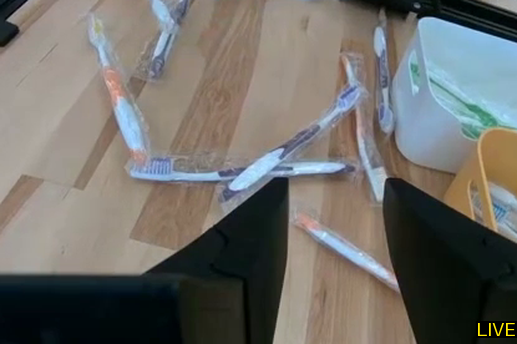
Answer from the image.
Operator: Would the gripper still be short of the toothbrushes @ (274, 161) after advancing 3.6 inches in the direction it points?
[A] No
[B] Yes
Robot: B
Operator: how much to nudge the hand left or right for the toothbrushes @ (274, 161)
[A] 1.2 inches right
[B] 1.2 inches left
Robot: B
